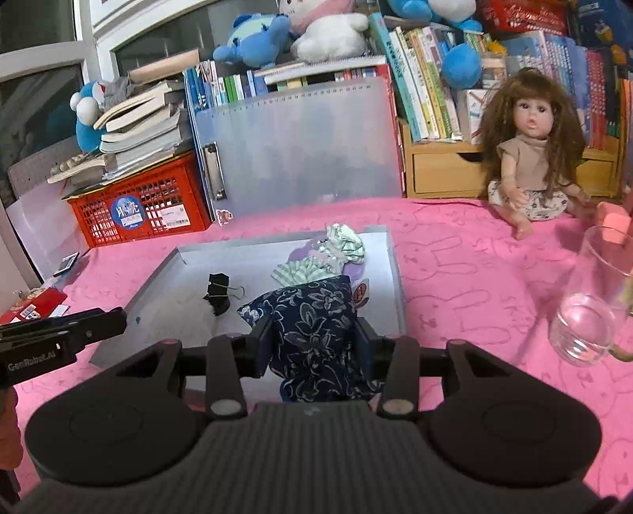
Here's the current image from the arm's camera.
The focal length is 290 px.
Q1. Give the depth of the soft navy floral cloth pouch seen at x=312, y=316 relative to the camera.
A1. 0.138 meters

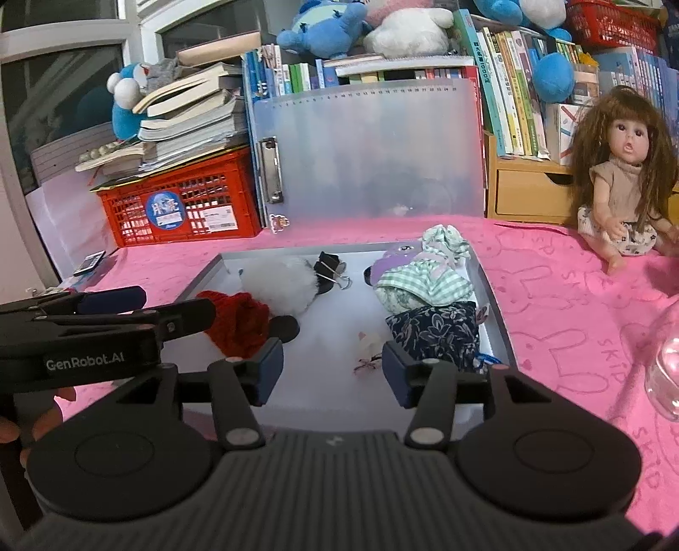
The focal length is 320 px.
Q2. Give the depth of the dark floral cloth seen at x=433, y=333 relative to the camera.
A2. 0.215 meters

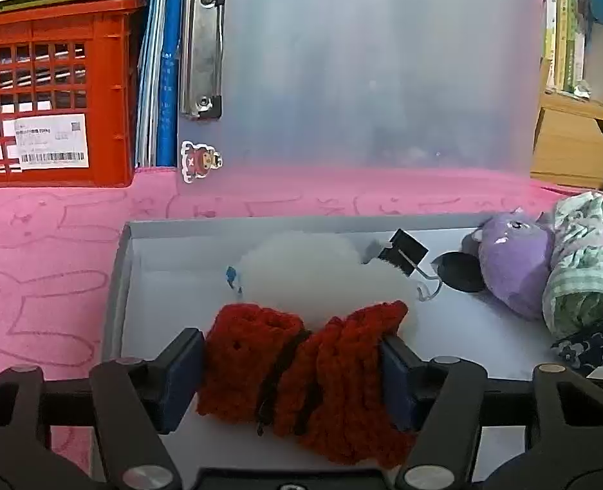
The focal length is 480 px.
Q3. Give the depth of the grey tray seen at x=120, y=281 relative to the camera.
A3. 0.198 meters

